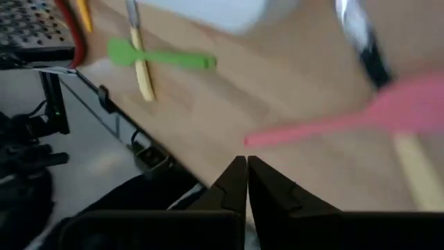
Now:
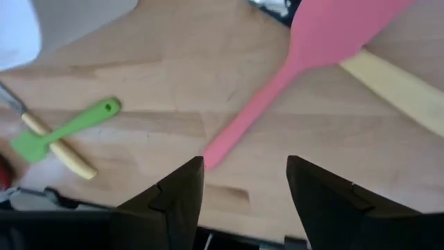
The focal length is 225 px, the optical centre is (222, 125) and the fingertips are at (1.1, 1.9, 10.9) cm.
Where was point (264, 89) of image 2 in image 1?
[328, 119]
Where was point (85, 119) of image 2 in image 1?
[180, 59]
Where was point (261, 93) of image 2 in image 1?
[324, 120]
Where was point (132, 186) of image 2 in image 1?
[173, 124]
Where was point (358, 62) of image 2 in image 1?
[406, 142]
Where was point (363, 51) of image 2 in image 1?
[415, 136]
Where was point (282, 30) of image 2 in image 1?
[370, 86]
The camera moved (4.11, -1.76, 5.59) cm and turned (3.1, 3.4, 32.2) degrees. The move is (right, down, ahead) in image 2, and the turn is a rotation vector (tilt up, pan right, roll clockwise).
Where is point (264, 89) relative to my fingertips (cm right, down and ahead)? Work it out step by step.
Match in image 1: (328, 119)
Lens distortion: small
Without the rotation = (328, 119) rotated by (-3.1, -3.4, -32.2) degrees = (297, 80)
Parallax in x = 297 - 264 = 33 px
Pixels from centre = 297 - 222 = 75 px
Depth = (focal length * move right - pixels from centre * move ahead) / parallax = (225 * 4.11 - 75 * 5.59) / 33 = (924.75 - 419.25) / 33 = 505.5 / 33 = 15.3 cm
Right of the camera = (x - centre x) * depth / focal length = (264 - 222) * 15.3 / 225 = 2.9 cm
Down from the camera = (y - centre y) * depth / focal length = (89 - 125) * 15.3 / 225 = -2.4 cm
From the fingertips = (right, down, depth) - fingertips = (2.9, -2.4, 15.3) - (1.1, 1.9, 10.9) = (1.8, -4.3, 4.4) cm
Between the fingers? no
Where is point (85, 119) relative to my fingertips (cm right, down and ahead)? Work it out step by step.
Match in image 1: (180, 59)
Lens distortion: small
Without the rotation = (180, 59) rotated by (-3.1, -3.4, -32.2) degrees = (141, 107)
Parallax in x = 141 - 85 = 56 px
Pixels from centre = 141 - 222 = -81 px
Depth = (focal length * move right - pixels from centre * move ahead) / parallax = (225 * 4.11 - (-81) * 5.59) / 56 = (924.75 - (-452.79)) / 56 = 1377.54 / 56 = 24.6 cm
Right of the camera ≈ -15.2 cm
Down from the camera ≈ -0.6 cm
From the fingertips = (right, down, depth) - fingertips = (-15.2, -0.6, 24.6) - (1.1, 1.9, 10.9) = (-16.3, -2.5, 13.7) cm
Between the fingers? no
